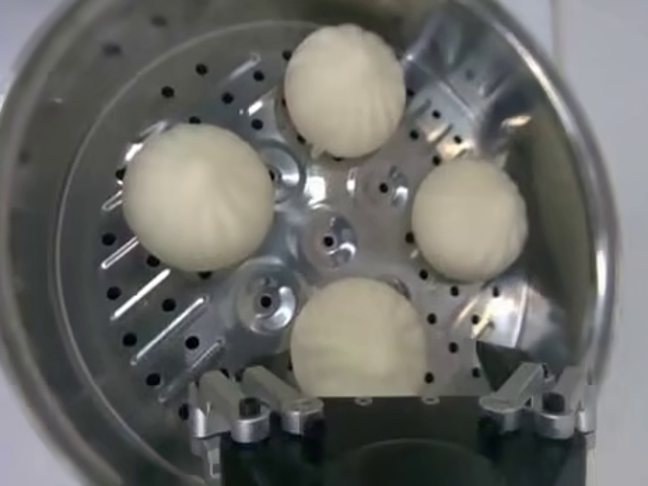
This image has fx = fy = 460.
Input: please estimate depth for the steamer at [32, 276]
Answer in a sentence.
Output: It's 20.5 cm away.
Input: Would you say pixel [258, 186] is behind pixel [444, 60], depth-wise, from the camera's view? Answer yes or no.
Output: no
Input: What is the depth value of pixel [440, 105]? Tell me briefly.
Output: Close to 30.0 cm.
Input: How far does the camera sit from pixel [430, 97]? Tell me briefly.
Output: About 30.0 cm.
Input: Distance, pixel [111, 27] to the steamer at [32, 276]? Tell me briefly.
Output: 11.7 cm
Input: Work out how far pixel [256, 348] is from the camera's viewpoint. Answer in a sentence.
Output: That's 26.2 cm.
